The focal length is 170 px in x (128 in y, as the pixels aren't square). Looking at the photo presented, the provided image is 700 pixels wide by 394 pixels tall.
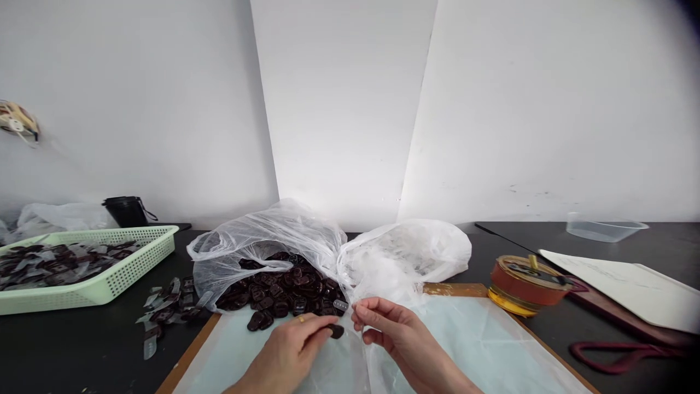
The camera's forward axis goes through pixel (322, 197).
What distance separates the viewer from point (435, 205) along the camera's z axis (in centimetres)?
70.8

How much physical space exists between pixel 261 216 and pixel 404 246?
437 mm

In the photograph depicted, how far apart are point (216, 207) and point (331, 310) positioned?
661 millimetres

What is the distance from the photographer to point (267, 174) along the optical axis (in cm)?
62.2

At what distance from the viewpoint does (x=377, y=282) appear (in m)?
0.353

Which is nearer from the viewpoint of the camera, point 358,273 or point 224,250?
point 358,273

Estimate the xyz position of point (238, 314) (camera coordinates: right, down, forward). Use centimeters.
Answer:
(-16.3, 30.2, 33.6)

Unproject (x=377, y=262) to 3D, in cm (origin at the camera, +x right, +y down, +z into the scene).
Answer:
(12.4, 19.2, 38.7)

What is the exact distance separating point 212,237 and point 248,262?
13.9 centimetres

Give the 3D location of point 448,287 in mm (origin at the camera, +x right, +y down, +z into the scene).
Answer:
(288, 270, 393)

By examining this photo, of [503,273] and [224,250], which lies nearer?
[503,273]

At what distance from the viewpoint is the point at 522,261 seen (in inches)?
13.35

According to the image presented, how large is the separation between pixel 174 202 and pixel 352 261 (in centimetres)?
80.1

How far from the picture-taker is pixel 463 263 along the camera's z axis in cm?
38.0

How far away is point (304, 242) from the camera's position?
1.391ft

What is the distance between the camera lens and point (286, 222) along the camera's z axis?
490 mm

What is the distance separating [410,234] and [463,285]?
0.584 feet

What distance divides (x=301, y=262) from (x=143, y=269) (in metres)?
0.400

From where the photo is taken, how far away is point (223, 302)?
34.5 cm

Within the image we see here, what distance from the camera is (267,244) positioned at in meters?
0.496
